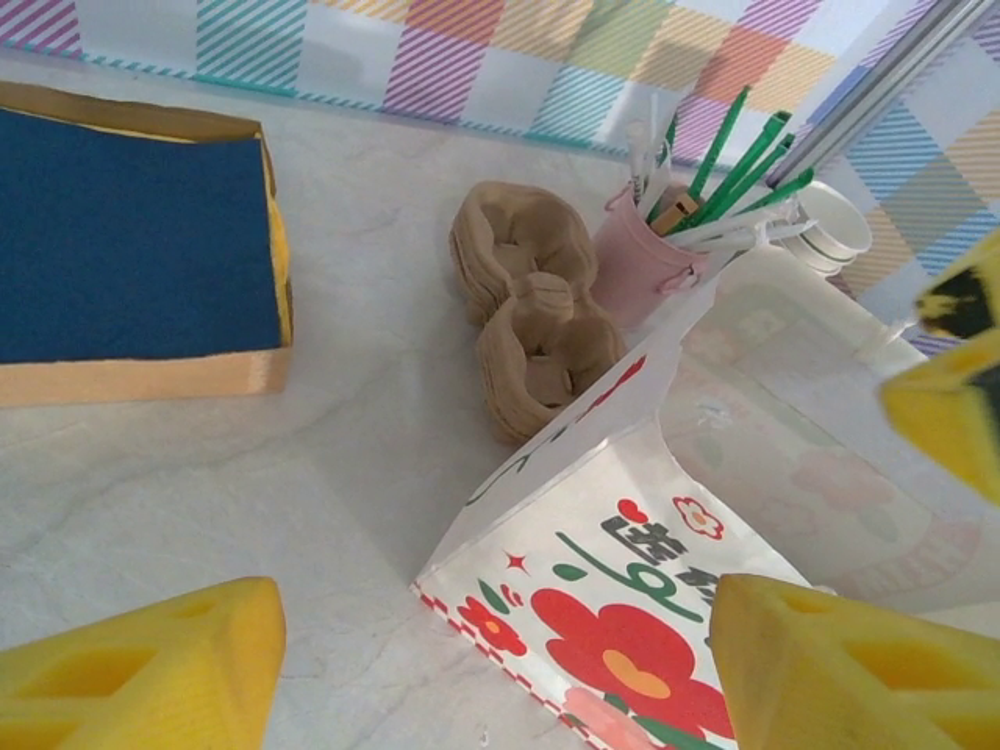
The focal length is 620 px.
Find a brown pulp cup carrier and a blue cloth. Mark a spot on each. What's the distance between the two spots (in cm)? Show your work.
Brown pulp cup carrier: pixel (522, 250), depth: about 52.1 cm
Blue cloth: pixel (136, 241), depth: about 39.8 cm
Offset in the image plane: about 25.9 cm
Depth offset = 52.1 - 39.8 = 12.3 cm
Distance = sqrt(offset in the image plane^2 + depth offset^2) = sqrt(25.9^2 + 12.3^2) = 28.7 cm
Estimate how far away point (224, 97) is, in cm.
54.9
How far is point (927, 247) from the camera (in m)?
0.747
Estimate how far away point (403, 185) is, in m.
0.575
